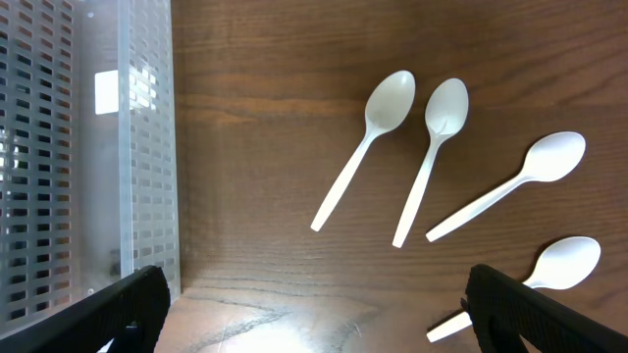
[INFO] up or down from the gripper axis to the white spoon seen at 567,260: down
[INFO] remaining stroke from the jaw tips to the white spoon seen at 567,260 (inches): 5.8
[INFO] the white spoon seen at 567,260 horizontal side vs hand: right
